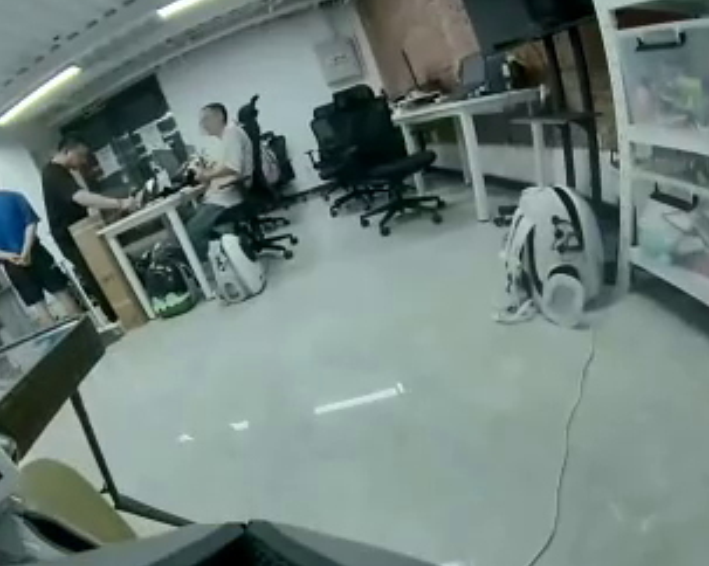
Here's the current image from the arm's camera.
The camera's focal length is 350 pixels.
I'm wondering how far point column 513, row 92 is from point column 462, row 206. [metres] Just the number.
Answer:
0.9
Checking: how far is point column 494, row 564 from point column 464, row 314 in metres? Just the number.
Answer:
1.0
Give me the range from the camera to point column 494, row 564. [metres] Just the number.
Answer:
0.6
